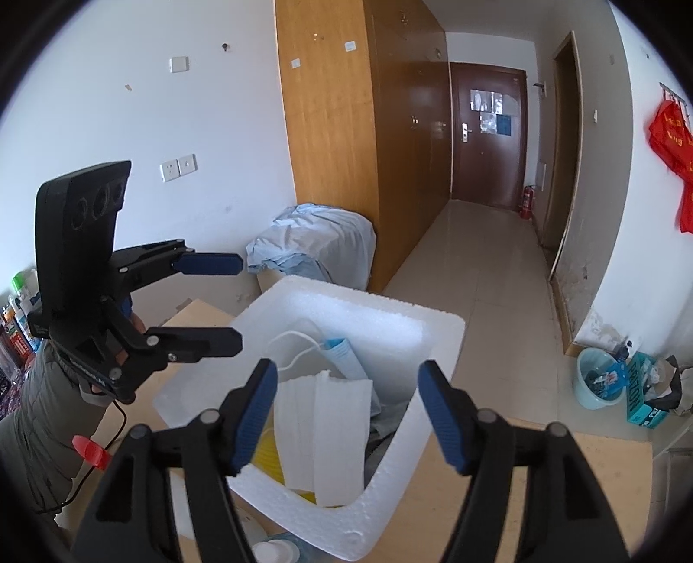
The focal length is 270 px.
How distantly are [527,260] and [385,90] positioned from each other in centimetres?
183.8

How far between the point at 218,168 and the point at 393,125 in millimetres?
1016

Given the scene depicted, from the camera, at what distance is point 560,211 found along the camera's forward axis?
1843 mm

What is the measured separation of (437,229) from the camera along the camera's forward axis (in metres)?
2.576

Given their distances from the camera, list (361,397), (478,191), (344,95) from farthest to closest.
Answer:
(478,191) > (344,95) > (361,397)

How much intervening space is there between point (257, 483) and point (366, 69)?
149.9cm

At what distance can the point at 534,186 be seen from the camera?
2.615 m

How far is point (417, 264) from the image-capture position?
204.4 centimetres

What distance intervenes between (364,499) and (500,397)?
1.238 metres

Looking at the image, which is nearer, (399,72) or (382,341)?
(382,341)

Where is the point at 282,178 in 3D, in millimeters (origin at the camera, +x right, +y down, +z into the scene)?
(-401, -717, 1499)

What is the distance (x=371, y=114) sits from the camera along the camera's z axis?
1116 millimetres

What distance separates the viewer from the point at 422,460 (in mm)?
242

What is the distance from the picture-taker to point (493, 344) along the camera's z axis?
1.308 metres

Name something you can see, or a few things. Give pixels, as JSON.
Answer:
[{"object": "blue basin", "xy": [600, 386]}, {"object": "teal carton", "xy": [643, 409]}]

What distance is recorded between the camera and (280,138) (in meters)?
1.374

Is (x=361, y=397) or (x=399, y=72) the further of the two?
(x=399, y=72)

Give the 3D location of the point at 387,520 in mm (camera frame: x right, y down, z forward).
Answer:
(18, 103, 87)
